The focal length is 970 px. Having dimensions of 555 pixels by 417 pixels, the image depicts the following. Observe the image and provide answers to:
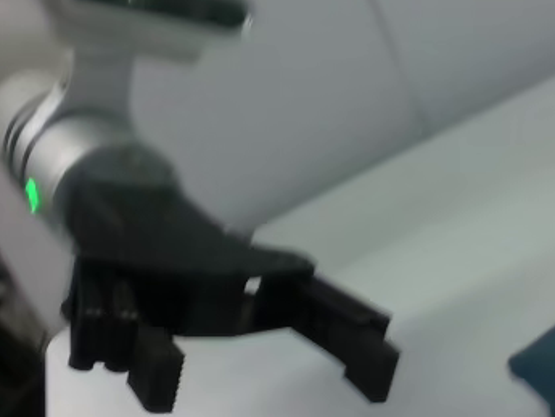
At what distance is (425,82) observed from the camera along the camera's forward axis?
945 mm

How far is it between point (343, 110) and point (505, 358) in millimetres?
513

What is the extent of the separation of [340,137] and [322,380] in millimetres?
458

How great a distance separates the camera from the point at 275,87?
93.6 centimetres

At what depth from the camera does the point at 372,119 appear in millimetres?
950

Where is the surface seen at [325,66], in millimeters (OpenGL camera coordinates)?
(46, 136, -934)

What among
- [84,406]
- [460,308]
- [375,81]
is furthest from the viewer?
[375,81]

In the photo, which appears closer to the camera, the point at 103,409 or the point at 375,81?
the point at 103,409

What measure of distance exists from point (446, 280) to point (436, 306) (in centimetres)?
3.3

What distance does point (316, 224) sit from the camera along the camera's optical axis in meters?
0.798

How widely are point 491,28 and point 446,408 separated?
57.1cm

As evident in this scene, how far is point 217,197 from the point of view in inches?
37.49

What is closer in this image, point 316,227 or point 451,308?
point 451,308

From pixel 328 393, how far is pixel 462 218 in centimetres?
20.4

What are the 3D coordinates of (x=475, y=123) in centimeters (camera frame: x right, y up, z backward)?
(17.6, 7.6, -85.8)

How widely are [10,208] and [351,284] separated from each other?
40.6 cm

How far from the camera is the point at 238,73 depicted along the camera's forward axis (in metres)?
0.928

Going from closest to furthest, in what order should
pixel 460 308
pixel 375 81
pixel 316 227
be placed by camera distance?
pixel 460 308
pixel 316 227
pixel 375 81

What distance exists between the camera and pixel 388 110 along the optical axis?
37.34 inches

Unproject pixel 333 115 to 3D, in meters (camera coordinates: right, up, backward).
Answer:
(0.055, 0.091, -0.947)

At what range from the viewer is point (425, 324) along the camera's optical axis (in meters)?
0.535

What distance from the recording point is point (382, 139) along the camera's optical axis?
0.955 m

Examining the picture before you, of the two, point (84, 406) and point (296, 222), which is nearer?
point (84, 406)
